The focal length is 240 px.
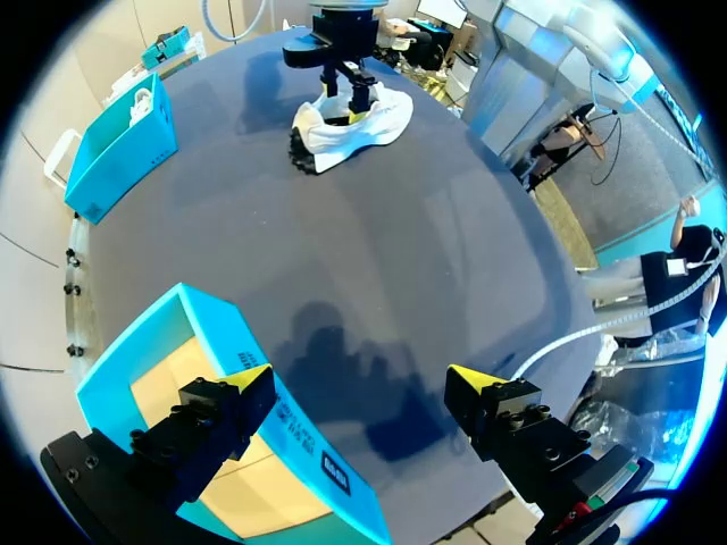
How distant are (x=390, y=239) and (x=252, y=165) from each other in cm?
28.8

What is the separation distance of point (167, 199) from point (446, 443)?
671 millimetres

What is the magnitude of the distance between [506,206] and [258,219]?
0.482 m

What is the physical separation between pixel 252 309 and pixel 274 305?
0.033 meters

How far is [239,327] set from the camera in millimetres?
276

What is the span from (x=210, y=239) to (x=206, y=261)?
0.129ft

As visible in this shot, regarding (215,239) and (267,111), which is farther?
(267,111)

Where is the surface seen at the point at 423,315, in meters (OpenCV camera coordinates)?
(0.092, 0.055, 0.348)

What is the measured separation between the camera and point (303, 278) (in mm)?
340

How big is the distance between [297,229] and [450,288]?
0.845ft

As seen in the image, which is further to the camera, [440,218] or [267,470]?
[440,218]

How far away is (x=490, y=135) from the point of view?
0.694m

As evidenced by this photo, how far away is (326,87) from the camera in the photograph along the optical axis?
311mm

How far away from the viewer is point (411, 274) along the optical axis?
0.362 meters

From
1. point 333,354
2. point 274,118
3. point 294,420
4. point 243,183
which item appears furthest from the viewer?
point 274,118

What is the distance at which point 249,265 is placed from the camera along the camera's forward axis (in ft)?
1.096

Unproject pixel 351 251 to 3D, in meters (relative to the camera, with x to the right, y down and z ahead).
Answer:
(-0.015, -0.040, 0.359)

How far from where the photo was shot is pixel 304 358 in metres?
0.312

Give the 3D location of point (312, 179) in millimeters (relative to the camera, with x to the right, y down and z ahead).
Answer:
(-83, -169, 383)

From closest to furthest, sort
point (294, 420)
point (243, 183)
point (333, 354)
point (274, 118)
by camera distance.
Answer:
point (294, 420)
point (333, 354)
point (243, 183)
point (274, 118)

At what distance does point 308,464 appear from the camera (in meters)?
0.180

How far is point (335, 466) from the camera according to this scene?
0.764 ft

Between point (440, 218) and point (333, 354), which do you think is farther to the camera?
point (440, 218)
